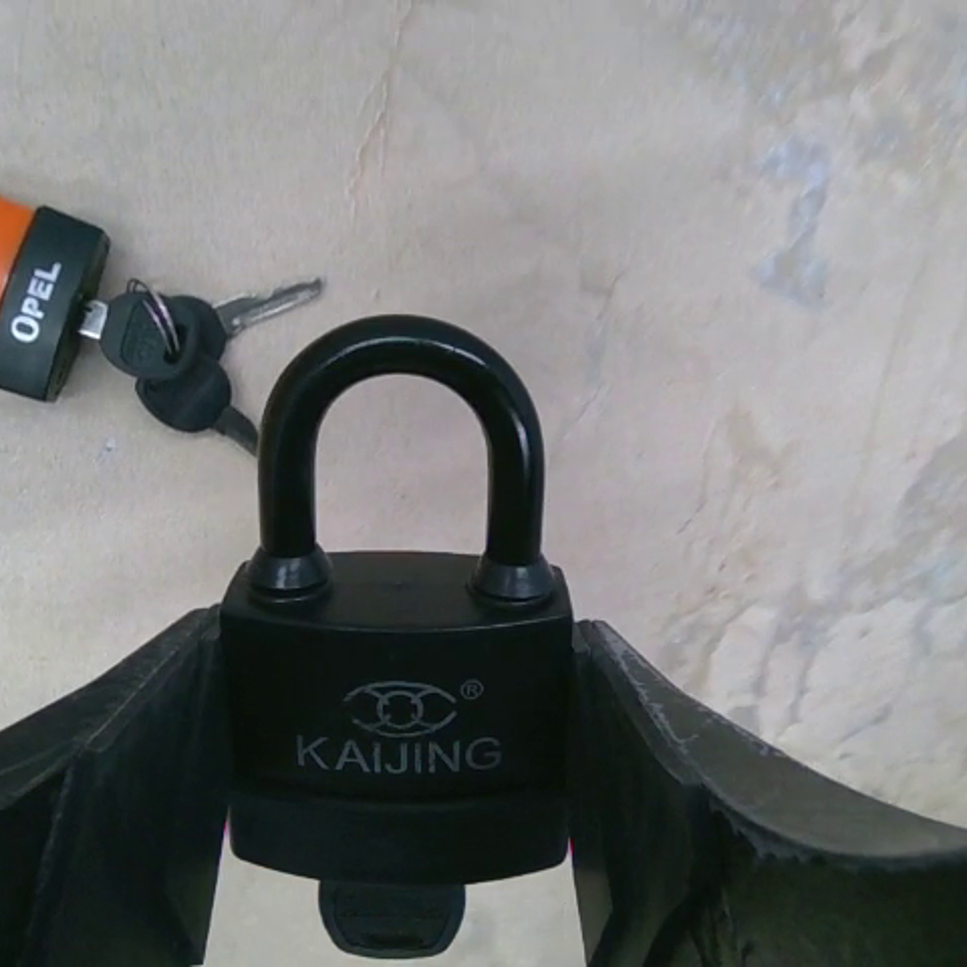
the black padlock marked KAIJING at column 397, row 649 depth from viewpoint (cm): 12.1
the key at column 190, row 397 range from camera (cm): 23.3
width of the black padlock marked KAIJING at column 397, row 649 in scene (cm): 5.1
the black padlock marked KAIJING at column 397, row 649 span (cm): 8.3
